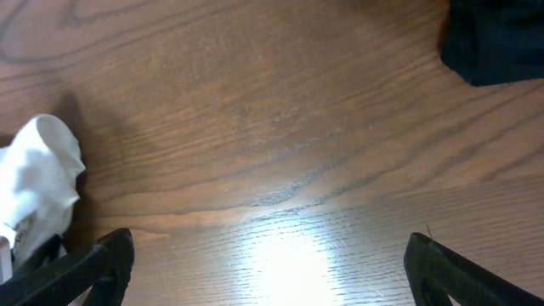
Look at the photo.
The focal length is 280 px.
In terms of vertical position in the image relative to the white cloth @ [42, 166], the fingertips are further down.
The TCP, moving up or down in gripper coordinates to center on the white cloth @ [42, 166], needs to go 51 millimetres down.
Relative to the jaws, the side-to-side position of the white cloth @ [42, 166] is 220 millimetres to the left.
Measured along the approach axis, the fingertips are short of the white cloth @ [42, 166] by 161 millimetres.
